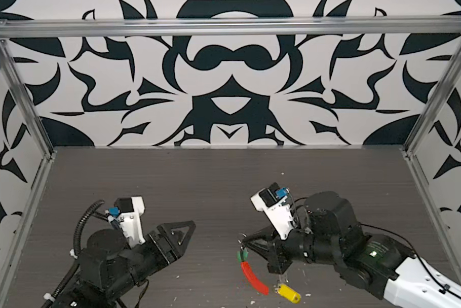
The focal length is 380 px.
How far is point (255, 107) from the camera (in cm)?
116.1
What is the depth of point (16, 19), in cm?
94.8
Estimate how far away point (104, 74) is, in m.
1.073
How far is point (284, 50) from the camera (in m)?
1.028
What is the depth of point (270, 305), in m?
0.905
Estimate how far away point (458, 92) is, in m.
1.054
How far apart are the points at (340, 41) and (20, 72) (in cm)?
87.3
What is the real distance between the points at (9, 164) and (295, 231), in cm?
82.7
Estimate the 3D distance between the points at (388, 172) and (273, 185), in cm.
70.8
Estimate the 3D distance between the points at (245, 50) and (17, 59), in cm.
60.6
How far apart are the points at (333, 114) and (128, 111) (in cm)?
63.1
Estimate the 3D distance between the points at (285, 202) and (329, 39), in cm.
56.6
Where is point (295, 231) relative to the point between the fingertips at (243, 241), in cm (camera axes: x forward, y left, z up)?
-8.0, -8.2, 3.0
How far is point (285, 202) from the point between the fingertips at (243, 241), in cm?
12.9
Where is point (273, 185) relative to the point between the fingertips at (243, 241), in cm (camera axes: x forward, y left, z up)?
-8.7, -4.3, 10.8
